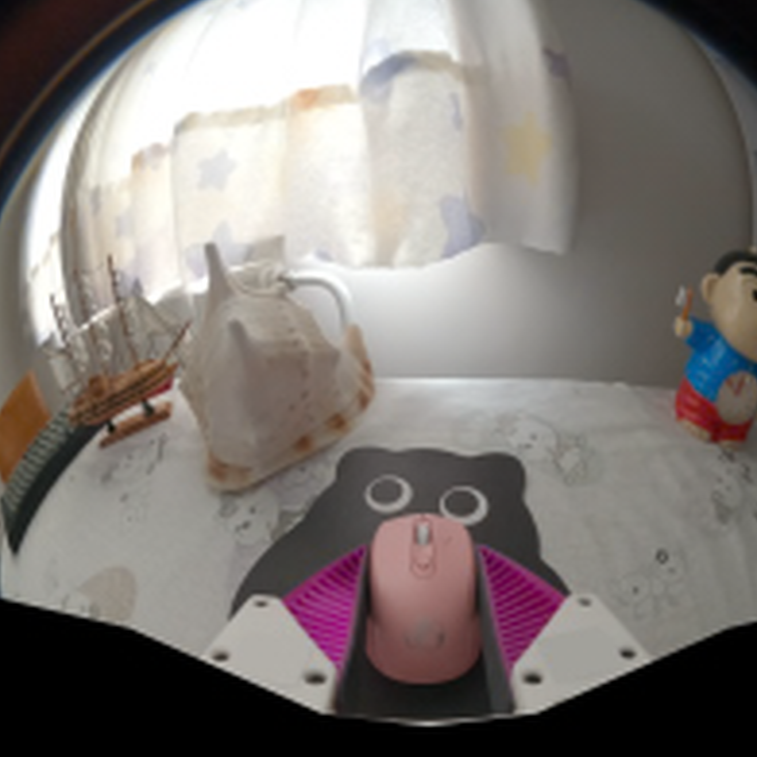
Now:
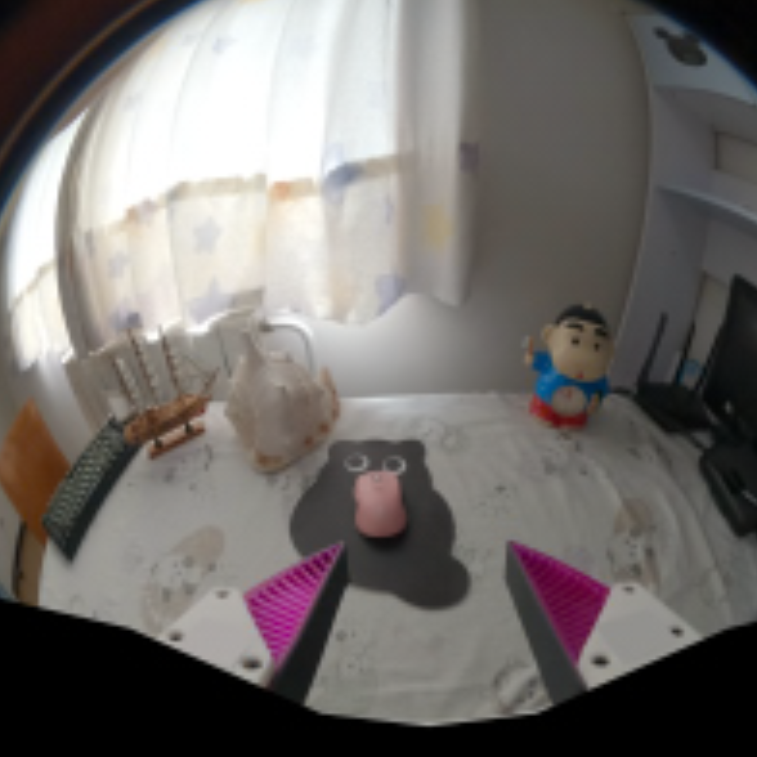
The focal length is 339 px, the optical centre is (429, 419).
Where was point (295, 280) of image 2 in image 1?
[323, 210]
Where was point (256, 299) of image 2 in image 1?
[277, 249]
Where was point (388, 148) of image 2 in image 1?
[449, 49]
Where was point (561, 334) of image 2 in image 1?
[735, 283]
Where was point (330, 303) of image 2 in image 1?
[372, 241]
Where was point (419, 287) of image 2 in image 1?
[501, 235]
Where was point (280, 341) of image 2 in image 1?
[304, 304]
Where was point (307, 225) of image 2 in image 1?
[340, 135]
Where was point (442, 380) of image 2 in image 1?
[530, 372]
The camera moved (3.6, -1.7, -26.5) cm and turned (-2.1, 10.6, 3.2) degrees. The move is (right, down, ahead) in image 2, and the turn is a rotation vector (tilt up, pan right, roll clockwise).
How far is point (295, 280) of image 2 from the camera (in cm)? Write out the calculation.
Match in image 1: (323, 210)
Lens distortion: too large to triangulate
Depth by eye: about 62.1 cm
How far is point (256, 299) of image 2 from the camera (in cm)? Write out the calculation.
Match in image 1: (277, 249)
Lens distortion: too large to triangulate
Depth by eye: about 69.2 cm
